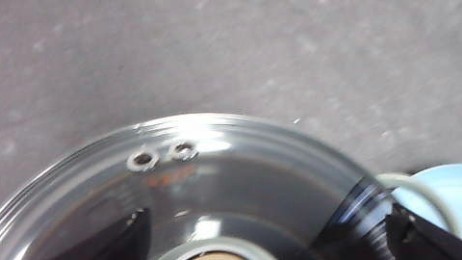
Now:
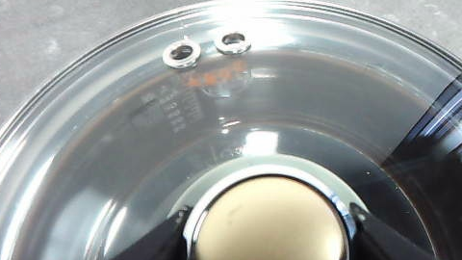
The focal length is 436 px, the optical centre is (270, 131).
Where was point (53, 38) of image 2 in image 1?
[10, 140]
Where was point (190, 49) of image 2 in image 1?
[149, 157]
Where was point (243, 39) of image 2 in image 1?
[191, 148]
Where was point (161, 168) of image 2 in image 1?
hidden
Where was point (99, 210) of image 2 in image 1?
out of view
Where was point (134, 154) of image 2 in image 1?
hidden
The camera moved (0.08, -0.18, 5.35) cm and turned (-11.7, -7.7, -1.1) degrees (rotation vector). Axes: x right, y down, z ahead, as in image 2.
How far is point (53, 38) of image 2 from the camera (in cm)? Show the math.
In image 1: (10, 140)
Lens distortion: small
Corrected for the turn = (10, 140) rotated by (11.7, 7.7, 1.1) degrees = (81, 48)
Parallax in x = 81 - 53 = 28 px
Pixels from centre = 81 - 270 = -189 px
Depth = (focal length · move right - pixels from centre · move ahead) / parallax = (436 · 0.08 - (-189) · 5.35) / 28 = (34.88 - (-1011.15)) / 28 = 1046.03 / 28 = 37.4 cm
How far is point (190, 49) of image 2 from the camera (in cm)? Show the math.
In image 1: (149, 157)
Lens distortion: small
Corrected for the turn = (149, 157) rotated by (11.7, 7.7, 1.1) degrees = (210, 66)
Parallax in x = 210 - 190 = 20 px
Pixels from centre = 210 - 270 = -60 px
Depth = (focal length · move right - pixels from centre · move ahead) / parallax = (436 · 0.08 - (-60) · 5.35) / 20 = (34.88 - (-321)) / 20 = 355.88 / 20 = 17.8 cm
